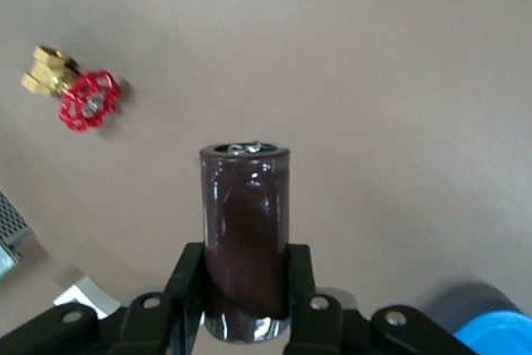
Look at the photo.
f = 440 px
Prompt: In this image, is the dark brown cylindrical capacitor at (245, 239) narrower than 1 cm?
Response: no

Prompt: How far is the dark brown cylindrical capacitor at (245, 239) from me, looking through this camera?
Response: around 5.5 in

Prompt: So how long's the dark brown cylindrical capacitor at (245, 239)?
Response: around 2.6 in

